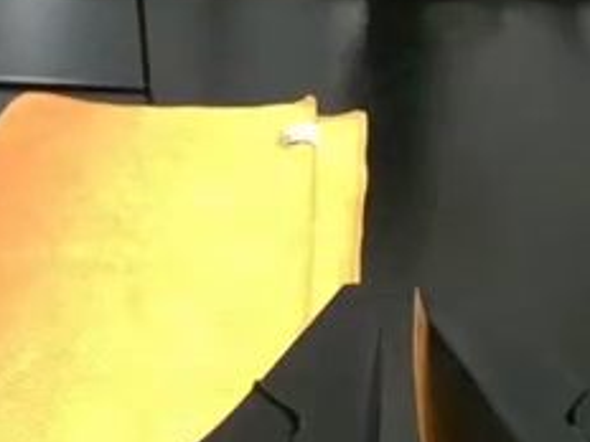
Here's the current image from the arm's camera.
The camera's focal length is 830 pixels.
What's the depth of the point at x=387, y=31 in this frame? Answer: 59.3 cm
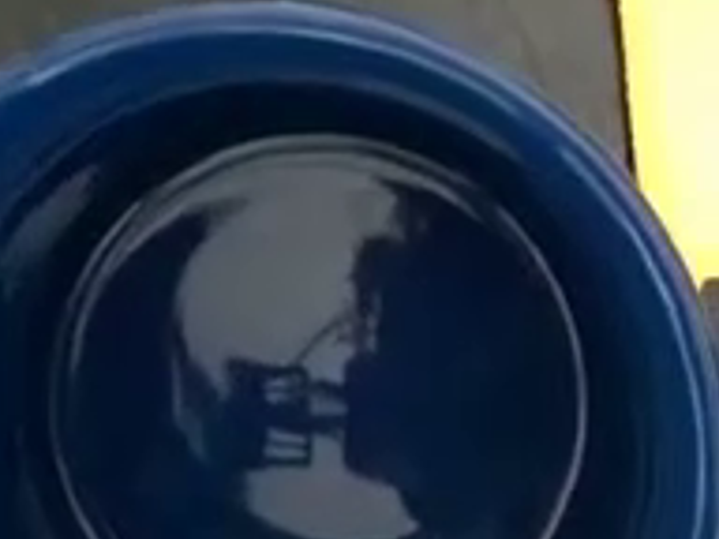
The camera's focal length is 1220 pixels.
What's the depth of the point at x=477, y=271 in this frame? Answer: 21.2 cm
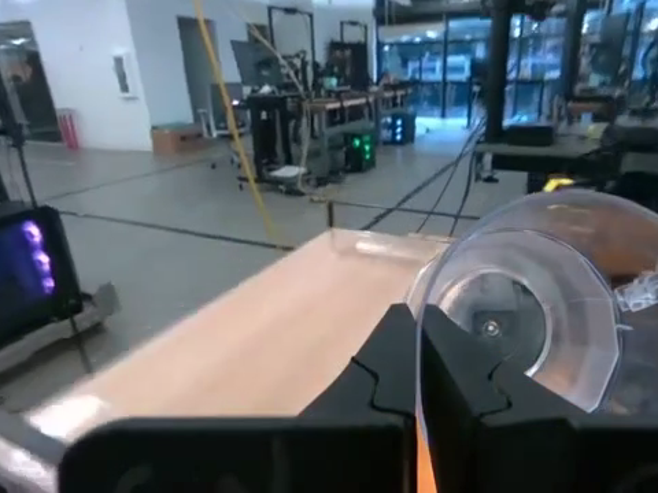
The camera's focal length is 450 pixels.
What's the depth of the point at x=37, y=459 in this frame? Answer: 22.4 cm
